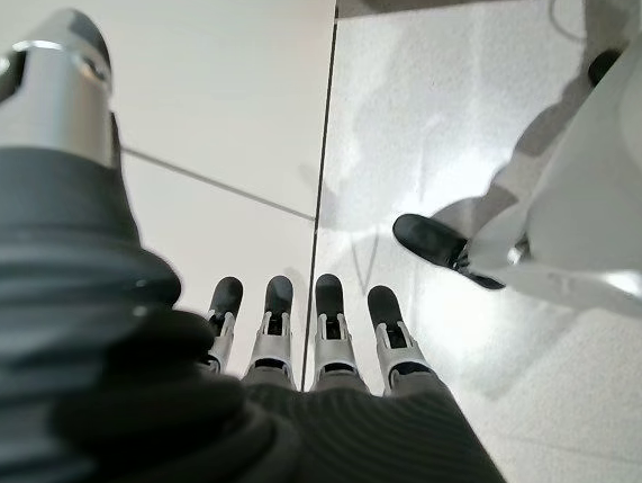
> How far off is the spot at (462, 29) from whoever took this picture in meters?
roughly 0.62 metres
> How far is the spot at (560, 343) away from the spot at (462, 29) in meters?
roughly 0.53 metres
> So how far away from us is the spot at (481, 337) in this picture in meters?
roughly 0.59 metres
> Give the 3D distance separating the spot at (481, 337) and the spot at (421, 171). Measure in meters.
roughly 0.28 metres
